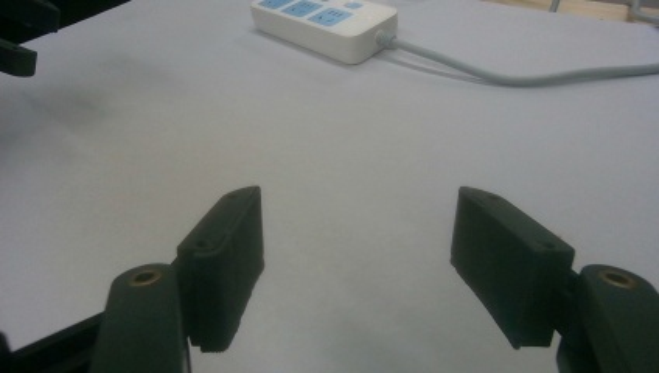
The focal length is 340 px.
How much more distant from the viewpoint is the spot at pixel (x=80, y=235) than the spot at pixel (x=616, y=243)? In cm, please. Approx. 4.2 cm.
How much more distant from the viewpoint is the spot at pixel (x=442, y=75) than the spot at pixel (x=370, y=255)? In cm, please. Approx. 10.7 cm.
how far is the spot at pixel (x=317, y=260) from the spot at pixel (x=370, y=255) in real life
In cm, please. Approx. 2.9 cm.
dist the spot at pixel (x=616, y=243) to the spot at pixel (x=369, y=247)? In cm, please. Approx. 12.9 cm.
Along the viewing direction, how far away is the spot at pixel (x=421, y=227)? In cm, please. Approx. 19.5 cm.
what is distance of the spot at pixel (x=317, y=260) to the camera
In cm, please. Approx. 18.8 cm.
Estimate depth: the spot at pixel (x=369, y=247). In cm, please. Approx. 19.0 cm.
